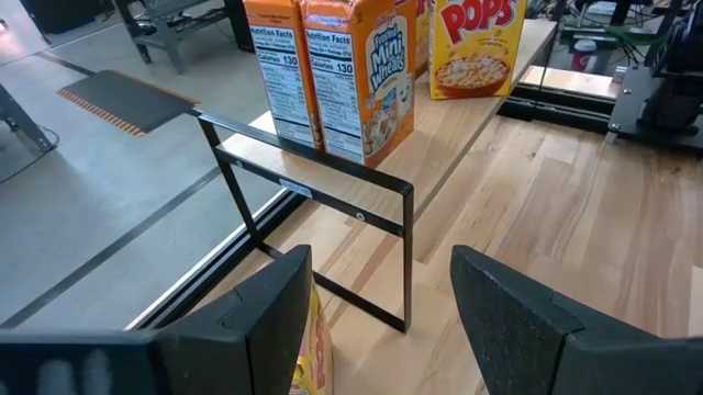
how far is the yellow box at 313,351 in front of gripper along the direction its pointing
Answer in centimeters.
8.8
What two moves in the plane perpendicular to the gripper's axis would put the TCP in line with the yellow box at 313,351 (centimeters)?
3.7 to the left, 11.7 down
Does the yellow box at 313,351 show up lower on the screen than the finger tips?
yes
